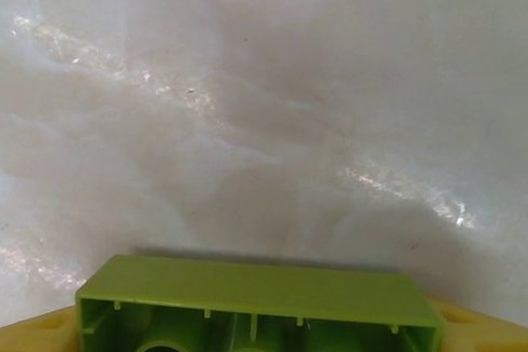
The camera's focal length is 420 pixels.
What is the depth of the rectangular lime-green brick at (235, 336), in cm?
7.5
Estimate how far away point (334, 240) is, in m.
0.094
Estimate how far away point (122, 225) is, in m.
0.097
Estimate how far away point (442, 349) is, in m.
0.070
